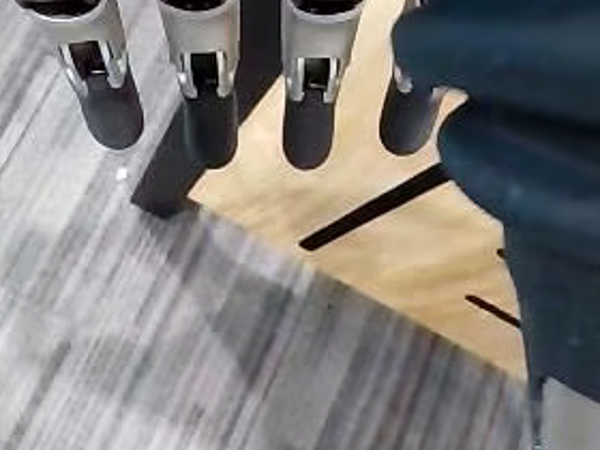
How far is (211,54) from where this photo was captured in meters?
0.165

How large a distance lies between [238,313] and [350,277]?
11.7cm

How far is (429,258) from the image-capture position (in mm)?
487

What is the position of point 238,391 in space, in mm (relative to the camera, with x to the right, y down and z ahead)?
(-57, 156, 591)

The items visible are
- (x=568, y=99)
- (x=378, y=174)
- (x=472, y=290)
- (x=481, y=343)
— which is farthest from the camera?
(x=481, y=343)

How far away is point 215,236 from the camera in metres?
0.626

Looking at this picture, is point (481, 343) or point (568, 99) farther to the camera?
point (481, 343)

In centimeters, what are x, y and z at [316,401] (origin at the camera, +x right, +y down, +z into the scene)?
(1.6, 17.2, 61.4)

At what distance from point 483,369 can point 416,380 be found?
8.0 cm

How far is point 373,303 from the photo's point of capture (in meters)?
0.664

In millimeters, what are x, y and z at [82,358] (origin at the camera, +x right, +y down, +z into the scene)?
(-192, 118, 553)

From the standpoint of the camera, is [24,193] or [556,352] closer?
[556,352]

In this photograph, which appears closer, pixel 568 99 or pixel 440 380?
pixel 568 99

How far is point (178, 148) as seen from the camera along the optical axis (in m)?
0.578

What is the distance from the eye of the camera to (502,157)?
7.0cm

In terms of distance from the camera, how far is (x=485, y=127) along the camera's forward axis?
0.072 meters

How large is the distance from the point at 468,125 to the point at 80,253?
55.0 centimetres

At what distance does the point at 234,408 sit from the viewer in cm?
58.6

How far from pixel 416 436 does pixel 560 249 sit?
2.024ft

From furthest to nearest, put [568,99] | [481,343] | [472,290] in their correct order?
[481,343]
[472,290]
[568,99]

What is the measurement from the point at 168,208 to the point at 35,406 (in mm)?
212

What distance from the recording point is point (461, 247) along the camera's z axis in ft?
1.504

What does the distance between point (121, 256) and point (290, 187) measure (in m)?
0.203
